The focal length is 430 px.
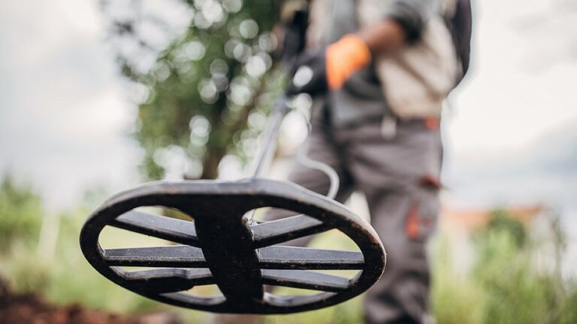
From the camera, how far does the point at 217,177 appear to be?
5457 millimetres

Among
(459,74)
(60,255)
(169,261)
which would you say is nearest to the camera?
(169,261)

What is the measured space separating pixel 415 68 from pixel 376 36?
0.72 feet

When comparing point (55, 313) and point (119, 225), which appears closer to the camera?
point (119, 225)

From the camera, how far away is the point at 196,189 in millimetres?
582

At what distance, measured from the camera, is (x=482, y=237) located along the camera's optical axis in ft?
16.3

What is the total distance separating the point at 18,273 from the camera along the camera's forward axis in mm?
2977

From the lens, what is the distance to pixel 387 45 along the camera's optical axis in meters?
1.59

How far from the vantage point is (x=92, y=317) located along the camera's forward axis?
7.87 ft

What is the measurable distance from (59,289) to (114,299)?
0.36 m

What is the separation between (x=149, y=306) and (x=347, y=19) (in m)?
2.38

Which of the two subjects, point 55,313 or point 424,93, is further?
point 55,313

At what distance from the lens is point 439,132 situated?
1.70 meters

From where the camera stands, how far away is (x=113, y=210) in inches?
25.0

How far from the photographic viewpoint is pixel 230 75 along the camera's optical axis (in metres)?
5.21

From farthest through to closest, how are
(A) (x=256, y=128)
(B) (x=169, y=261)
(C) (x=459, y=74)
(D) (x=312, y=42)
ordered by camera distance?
(A) (x=256, y=128)
(D) (x=312, y=42)
(C) (x=459, y=74)
(B) (x=169, y=261)

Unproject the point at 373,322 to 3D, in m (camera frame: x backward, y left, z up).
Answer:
(-1.62, -0.32, -0.60)

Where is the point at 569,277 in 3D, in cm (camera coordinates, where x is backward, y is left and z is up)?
(-232, -151, -62)

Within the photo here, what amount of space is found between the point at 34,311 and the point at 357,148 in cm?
201

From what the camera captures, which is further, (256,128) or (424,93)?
(256,128)

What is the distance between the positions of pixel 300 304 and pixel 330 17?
4.49 ft

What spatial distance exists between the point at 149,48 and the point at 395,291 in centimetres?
286

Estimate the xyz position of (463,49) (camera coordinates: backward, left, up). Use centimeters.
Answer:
(-181, -73, 47)
